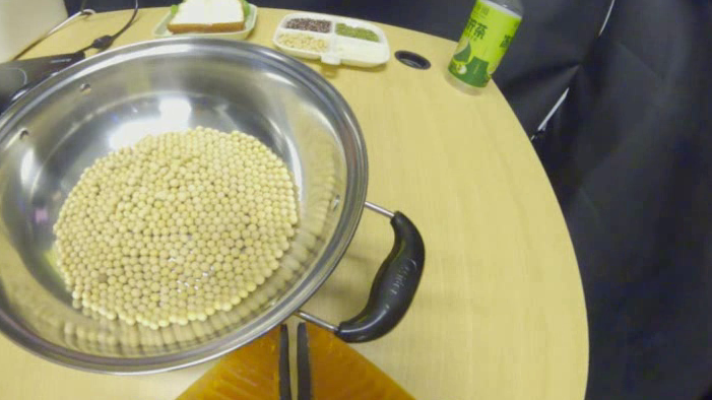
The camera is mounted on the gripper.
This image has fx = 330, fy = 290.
Guess how far the spot at [31, 60] is from the lens.
Approximately 21.5 centimetres.
Guess how far the spot at [275, 198] is from the lens.
Approximately 20.7 centimetres.
Guess how far the spot at [24, 100] is from the lens.
Approximately 13.5 centimetres.
Guess how far the spot at [131, 86] is from the lens.
Approximately 19.9 centimetres.
Guess how far the spot at [204, 207] is from the lens.
Approximately 19.4 centimetres.
Guess how far the spot at [137, 13] is from the lens.
Approximately 42.4 centimetres.
